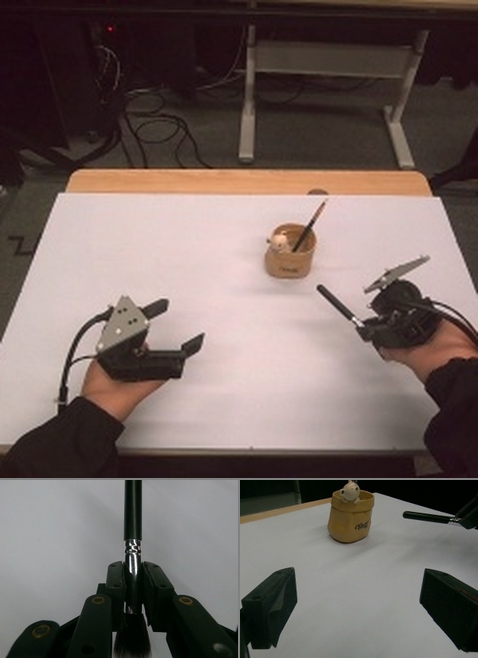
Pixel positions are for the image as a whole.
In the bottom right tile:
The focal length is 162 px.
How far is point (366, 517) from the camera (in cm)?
28.7
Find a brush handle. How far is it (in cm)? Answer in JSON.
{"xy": [427, 516], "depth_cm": 26.8}
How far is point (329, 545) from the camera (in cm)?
29.6
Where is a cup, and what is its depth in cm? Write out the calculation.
Pixel: (350, 516)
Edges: (330, 508), (371, 515)
Size in pixels = sqrt((371 - 330)^2 + (515 - 508)^2) = 42 px
Actual size ≈ 7.4 cm
Distance = focal length * actual size / size in pixels = 162 * 7.4 / 42 = 28.5 cm
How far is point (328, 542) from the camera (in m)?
0.305
